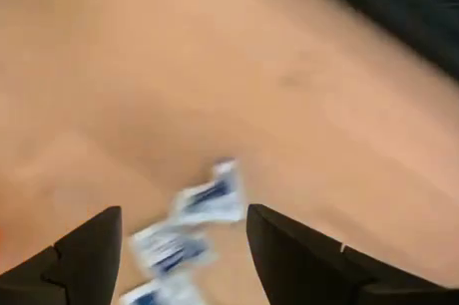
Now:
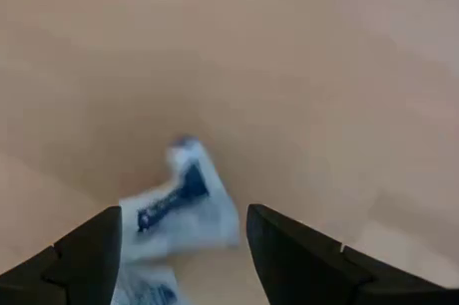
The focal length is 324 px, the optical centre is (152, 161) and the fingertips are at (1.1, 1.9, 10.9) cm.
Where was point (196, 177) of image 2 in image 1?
[226, 183]
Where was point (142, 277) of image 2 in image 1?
[183, 236]
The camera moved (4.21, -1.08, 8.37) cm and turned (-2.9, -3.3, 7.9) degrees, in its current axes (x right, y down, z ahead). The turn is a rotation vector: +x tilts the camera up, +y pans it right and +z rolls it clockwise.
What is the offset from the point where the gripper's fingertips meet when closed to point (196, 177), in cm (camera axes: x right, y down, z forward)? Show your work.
Same point in image 1: (226, 183)
Lens distortion: small
With the camera's turn undone = (226, 183) rotated by (2.9, 3.3, -7.9) degrees = (247, 155)
Disparity in x = 247 − 196 = 51 px
Pixels from centre = 247 − 152 = 95 px
Depth = (focal length × move right − pixels from centre × move ahead) / disparity = (324 × 4.21 − 95 × 8.37) / 51 = (1364.04 − 795.15) / 51 = 568.89 / 51 = 11.2 cm
Right of the camera = (x − centre x) × depth / focal length = (196 − 152) × 11.2 / 324 = 1.5 cm
Down from the camera = (y − centre y) × depth / focal length = (177 − 161) × 11.2 / 324 = 0.6 cm
From the fingertips = (right, down, depth) − fingertips = (1.5, 0.6, 11.2) − (1.1, 1.9, 10.9) = (0.4, -1.3, 0.3) cm
Would closing now pinch that exact spot? maybe
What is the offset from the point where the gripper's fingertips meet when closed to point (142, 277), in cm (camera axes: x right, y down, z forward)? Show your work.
Same point in image 1: (183, 236)
Lens distortion: small
With the camera's turn undone = (183, 236) rotated by (2.9, 3.3, -7.9) degrees = (210, 213)
Disparity in x = 210 − 142 = 68 px
Pixels from centre = 210 − 152 = 58 px
Depth = (focal length × move right − pixels from centre × move ahead) / disparity = (324 × 4.21 − 58 × 8.37) / 68 = (1364.04 − 485.46) / 68 = 878.58 / 68 = 12.9 cm
Right of the camera = (x − centre x) × depth / focal length = (142 − 152) × 12.9 / 324 = -0.4 cm
Down from the camera = (y − centre y) × depth / focal length = (277 − 161) × 12.9 / 324 = 4.6 cm
From the fingertips = (right, down, depth) − fingertips = (-0.4, 4.6, 12.9) − (1.1, 1.9, 10.9) = (-1.5, 2.7, 2.0) cm
Would closing now pinch that exact spot? no
